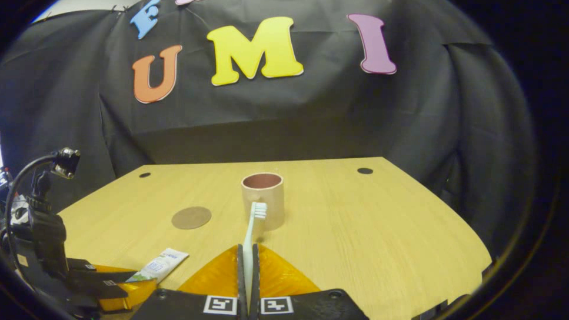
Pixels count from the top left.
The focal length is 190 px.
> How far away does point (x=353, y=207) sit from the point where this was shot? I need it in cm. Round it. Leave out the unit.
37
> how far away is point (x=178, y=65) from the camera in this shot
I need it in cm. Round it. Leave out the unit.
63
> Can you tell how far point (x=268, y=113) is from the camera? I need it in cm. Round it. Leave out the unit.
67
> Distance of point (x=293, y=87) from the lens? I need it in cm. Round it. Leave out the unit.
64
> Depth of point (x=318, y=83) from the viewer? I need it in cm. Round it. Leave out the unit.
62
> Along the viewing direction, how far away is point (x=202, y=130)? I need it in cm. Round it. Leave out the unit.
69
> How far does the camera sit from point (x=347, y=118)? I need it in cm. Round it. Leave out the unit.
66
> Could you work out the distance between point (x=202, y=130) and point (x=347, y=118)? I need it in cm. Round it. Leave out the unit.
56
